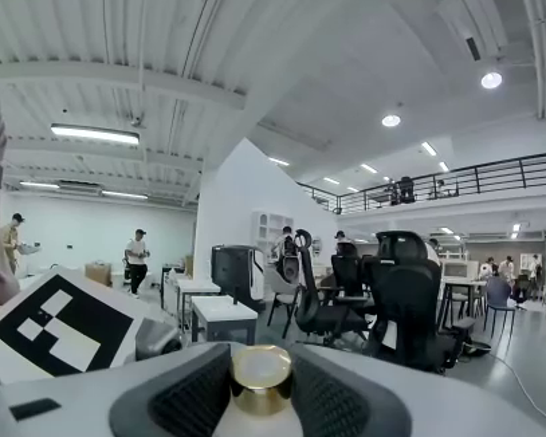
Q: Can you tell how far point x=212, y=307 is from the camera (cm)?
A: Around 152.8 cm.
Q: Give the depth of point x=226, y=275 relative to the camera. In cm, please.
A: Around 273.4 cm.
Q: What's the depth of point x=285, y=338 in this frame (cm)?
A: Around 199.1 cm.
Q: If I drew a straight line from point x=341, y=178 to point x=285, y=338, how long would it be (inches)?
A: Around 232.8 in.
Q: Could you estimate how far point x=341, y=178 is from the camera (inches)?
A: Around 267.8 in.
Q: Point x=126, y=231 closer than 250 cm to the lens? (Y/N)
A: N.
